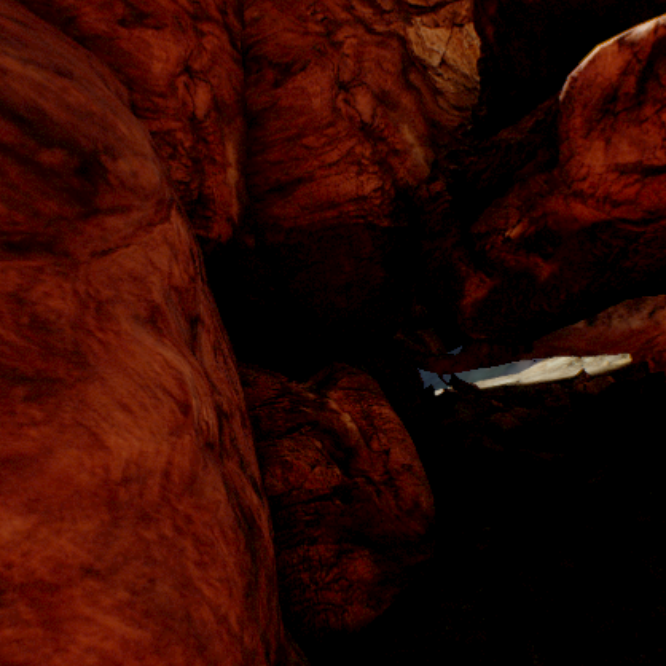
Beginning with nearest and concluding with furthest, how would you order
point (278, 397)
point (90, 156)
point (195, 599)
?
1. point (195, 599)
2. point (90, 156)
3. point (278, 397)

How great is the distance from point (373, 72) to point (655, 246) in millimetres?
9918

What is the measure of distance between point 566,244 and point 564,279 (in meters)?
1.12

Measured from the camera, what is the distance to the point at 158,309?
383 inches

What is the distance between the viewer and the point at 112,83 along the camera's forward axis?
13059 millimetres

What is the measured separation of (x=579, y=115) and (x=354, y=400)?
9.06m

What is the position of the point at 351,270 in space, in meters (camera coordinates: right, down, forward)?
(0.60, -2.07, 17.58)

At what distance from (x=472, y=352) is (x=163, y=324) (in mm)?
11890

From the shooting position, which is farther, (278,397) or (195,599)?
(278,397)

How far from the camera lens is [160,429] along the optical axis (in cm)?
792

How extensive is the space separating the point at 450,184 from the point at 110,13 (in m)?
10.2

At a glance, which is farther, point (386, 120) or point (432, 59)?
point (432, 59)

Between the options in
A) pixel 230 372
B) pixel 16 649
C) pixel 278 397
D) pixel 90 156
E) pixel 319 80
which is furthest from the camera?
pixel 319 80

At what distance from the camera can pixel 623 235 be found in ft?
39.1

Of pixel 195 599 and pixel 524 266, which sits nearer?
pixel 195 599

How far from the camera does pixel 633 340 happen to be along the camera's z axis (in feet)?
49.3

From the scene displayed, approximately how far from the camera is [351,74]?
1654cm

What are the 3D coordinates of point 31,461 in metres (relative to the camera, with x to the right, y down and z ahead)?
(-3.84, 1.64, 6.25)

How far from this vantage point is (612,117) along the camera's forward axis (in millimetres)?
10302

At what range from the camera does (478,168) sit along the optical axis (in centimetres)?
1395

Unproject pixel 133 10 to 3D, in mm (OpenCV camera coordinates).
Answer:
(-5318, -8472, 14047)

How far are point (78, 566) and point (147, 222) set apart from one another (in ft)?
21.8

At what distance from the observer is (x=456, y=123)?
18666mm
